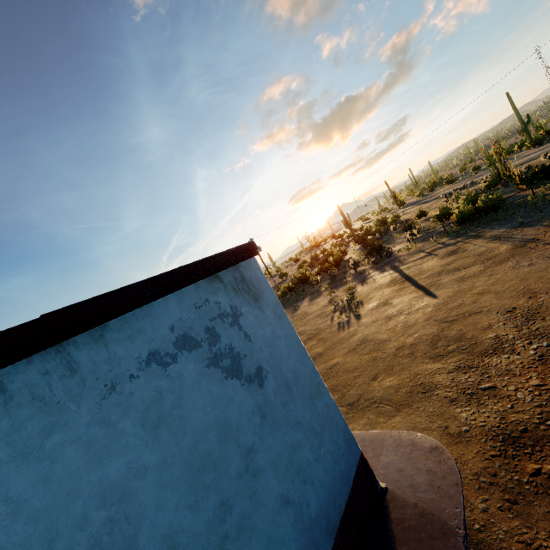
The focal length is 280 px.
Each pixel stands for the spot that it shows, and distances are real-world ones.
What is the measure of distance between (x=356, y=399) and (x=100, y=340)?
7.26 meters

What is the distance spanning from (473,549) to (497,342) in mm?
5004

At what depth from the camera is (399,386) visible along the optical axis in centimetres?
745

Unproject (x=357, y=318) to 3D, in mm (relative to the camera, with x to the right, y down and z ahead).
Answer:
(4307, 2254, 14281)

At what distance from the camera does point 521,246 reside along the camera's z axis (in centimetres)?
1223

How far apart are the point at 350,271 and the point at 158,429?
27.1 metres

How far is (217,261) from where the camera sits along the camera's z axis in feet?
13.3

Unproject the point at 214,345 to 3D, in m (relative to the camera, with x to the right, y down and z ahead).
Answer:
(-0.79, 0.91, 3.57)

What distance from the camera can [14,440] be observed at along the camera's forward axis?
6.62ft

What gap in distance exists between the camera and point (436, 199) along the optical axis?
1928 inches

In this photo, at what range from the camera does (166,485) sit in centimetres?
260

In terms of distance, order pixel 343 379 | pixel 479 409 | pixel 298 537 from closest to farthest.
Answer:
pixel 298 537 < pixel 479 409 < pixel 343 379

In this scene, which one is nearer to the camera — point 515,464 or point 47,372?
point 47,372

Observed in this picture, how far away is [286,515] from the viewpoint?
3.40 m

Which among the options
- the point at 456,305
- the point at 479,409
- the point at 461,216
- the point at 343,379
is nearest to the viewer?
the point at 479,409

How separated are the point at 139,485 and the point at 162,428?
0.47 metres

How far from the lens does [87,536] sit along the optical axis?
82.7 inches

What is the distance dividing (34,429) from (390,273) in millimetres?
19883

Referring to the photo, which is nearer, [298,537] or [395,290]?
[298,537]

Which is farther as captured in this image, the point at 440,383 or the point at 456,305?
the point at 456,305

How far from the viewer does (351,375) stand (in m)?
9.26

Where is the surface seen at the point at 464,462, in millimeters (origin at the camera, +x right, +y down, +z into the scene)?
(3230, 3201, 4688)

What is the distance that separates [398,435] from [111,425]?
5784mm
